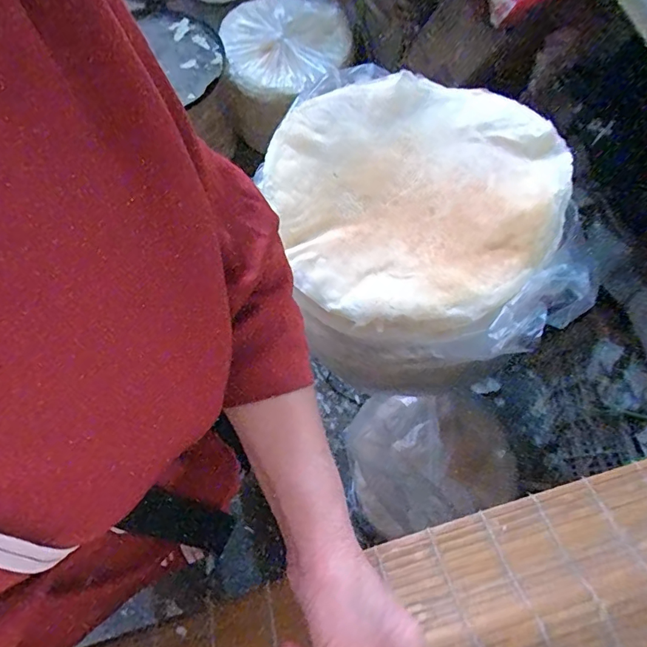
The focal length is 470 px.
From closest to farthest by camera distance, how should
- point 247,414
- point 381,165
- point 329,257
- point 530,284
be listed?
point 247,414
point 530,284
point 329,257
point 381,165

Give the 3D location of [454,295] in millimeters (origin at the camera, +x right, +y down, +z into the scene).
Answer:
(144, -31, 510)

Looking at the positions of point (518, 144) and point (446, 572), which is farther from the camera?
point (518, 144)

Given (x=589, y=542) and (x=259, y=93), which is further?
(x=259, y=93)

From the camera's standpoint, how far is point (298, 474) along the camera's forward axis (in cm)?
28.3

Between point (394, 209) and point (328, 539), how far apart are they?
1.415 ft

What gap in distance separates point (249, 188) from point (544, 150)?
0.405 metres

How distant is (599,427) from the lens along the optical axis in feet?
3.275

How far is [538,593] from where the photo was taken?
369 mm

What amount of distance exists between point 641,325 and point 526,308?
532 millimetres

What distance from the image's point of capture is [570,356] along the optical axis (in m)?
1.051

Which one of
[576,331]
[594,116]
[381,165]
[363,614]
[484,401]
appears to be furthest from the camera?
[484,401]

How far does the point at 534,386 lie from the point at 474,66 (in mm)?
772

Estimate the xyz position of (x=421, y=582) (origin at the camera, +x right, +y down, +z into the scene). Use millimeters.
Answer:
(82, 216, 388)

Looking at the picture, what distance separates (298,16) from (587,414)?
1.254 m

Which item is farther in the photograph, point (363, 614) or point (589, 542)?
point (589, 542)

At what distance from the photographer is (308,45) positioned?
1243 mm

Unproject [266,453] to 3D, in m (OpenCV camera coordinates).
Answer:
(-0.037, 0.083, 0.297)

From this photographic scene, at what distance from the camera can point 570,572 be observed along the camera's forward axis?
0.375 meters

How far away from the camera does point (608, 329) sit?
94.2 centimetres

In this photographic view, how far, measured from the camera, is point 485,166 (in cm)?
58.2

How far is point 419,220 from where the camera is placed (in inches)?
22.86

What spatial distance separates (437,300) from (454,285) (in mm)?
24
